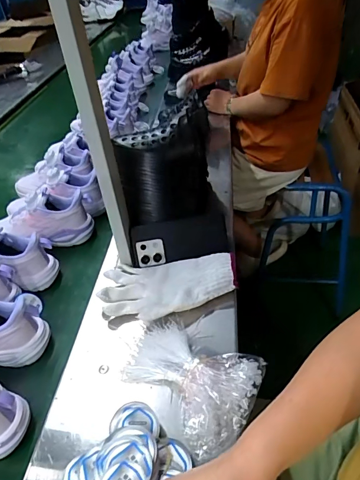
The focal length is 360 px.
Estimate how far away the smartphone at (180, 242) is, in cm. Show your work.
Opposite edges: (132, 248), (226, 231)
Real size across the line of sight ≈ 17.0 cm
Size in the image = √((226 − 132)² + (248 − 231)²) = 96 px
Depth = focal length × real size ÷ size in the image = 360 × 17.0 ÷ 96 = 63.8 cm
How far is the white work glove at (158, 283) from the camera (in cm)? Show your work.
Opposite edges: (97, 296), (233, 281)
Real size across the line of sight ≈ 21.5 cm
Size in the image = √((233 − 97)² + (296 − 281)²) = 137 px
Depth = focal length × real size ÷ size in the image = 360 × 21.5 ÷ 137 = 56.5 cm
